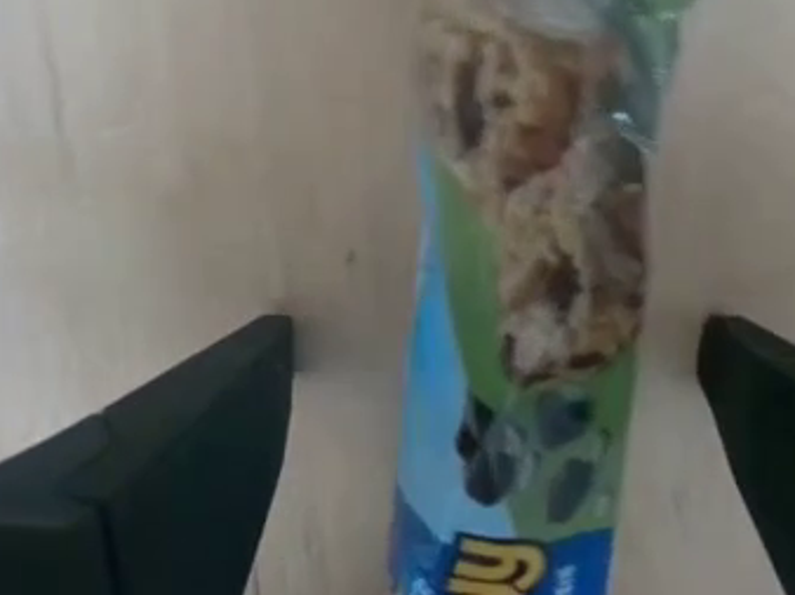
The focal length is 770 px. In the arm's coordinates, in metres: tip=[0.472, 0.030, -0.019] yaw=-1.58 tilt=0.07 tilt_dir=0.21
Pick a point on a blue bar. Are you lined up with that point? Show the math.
Blue bar: pixel (542, 255)
Where the gripper would land: (505, 358)
Error right in the image ≈ 0.002 m
Error up in the image ≈ 0.024 m
Image right, in the arm's axes = (cos(yaw), sin(yaw)) = (cos(-1.58), sin(-1.58)) = (-0.009, -1.000)
Image up, in the arm's axes = (-sin(yaw), cos(yaw)) = (1.000, -0.009)
Move = error right × image right + error up × image up = 0.002 × (-0.009, -1.000) + 0.024 × (1.000, -0.009) = (0.024, -0.002) m
Goal = tip + move = (0.472, 0.030) + (0.024, -0.002) = (0.496, 0.028) m
Distance to move = √(0.024² + (-0.002)²) = 0.024 m
Lined up (within 0.02 m)? 0.024 ≥ 0.02, so no
